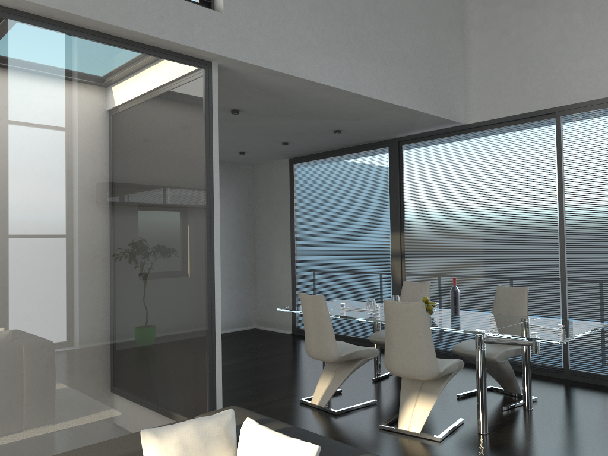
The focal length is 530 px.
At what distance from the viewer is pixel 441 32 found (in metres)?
5.68

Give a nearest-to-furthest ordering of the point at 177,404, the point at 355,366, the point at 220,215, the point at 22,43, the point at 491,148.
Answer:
the point at 22,43, the point at 177,404, the point at 355,366, the point at 491,148, the point at 220,215

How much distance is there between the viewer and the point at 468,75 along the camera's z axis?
5.97m

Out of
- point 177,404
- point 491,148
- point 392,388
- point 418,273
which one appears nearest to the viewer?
point 177,404

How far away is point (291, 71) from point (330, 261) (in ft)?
12.6

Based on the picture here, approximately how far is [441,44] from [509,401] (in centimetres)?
366

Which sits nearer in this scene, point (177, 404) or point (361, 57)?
point (177, 404)

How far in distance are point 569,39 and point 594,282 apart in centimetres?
239

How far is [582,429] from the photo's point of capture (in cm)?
381

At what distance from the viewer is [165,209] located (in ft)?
11.5

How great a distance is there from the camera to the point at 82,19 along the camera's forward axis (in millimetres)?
3052

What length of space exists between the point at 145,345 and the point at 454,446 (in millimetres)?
2153

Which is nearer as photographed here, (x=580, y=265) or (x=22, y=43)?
(x=22, y=43)

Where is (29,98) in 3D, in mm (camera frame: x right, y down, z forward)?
(-1534, -725, 2941)

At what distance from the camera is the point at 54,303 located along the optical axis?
118 inches

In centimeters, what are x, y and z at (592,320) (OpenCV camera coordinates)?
(275, 88, 501)

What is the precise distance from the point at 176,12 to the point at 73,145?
110 centimetres

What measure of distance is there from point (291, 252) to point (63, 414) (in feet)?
17.3

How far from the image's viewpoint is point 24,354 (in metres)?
2.88

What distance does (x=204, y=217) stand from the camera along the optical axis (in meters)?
3.71

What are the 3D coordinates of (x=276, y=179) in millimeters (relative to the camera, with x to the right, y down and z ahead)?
(-428, -777, 8351)

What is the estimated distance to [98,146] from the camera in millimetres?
3203

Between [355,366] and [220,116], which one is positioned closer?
[355,366]
